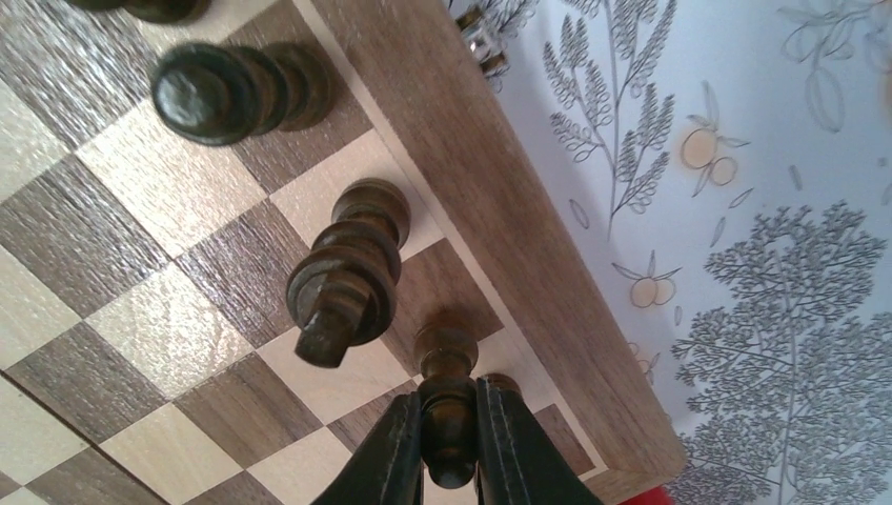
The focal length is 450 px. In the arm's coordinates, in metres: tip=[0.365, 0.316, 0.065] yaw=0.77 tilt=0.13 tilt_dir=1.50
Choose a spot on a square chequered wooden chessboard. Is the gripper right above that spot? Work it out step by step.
Square chequered wooden chessboard: at (168, 409)
Going straight down, the gripper lands at: (447, 344)
Gap right in the picture ≈ -0.079 m
Gap up in the picture ≈ -0.017 m
Picture right, in the arm's axes = (cos(yaw), sin(yaw)) = (cos(0.77), sin(0.77)) = (0.718, 0.696)
Picture up, in the arm's axes = (-sin(yaw), cos(yaw)) = (-0.696, 0.718)
Move = gap right × picture right + gap up × picture up = -0.079 × (0.718, 0.696) + (-0.017) × (-0.696, 0.718) = (-0.045, -0.067) m
New position = tip + move = (0.365, 0.316) + (-0.045, -0.067) = (0.320, 0.249) m
Distance to move = √((-0.045)² + (-0.067)²) = 0.081 m
Lined up (within 0.02 m)? 0.081 ≥ 0.02, so no
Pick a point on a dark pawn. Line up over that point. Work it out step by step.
Dark pawn: at (237, 92)
Going straight down, the gripper lands at: (447, 344)
Gap right in the picture ≈ -0.028 m
Gap up in the picture ≈ 0.066 m
Picture right, in the arm's axes = (cos(yaw), sin(yaw)) = (cos(0.77), sin(0.77)) = (0.718, 0.696)
Picture up, in the arm's axes = (-sin(yaw), cos(yaw)) = (-0.696, 0.718)
Move = gap right × picture right + gap up × picture up = -0.028 × (0.718, 0.696) + 0.066 × (-0.696, 0.718) = (-0.066, 0.028) m
New position = tip + move = (0.365, 0.316) + (-0.066, 0.028) = (0.299, 0.344) m
Distance to move = √((-0.066)² + 0.028²) = 0.072 m
Already lined up (within 0.02 m)? 0.072 ≥ 0.02, so no
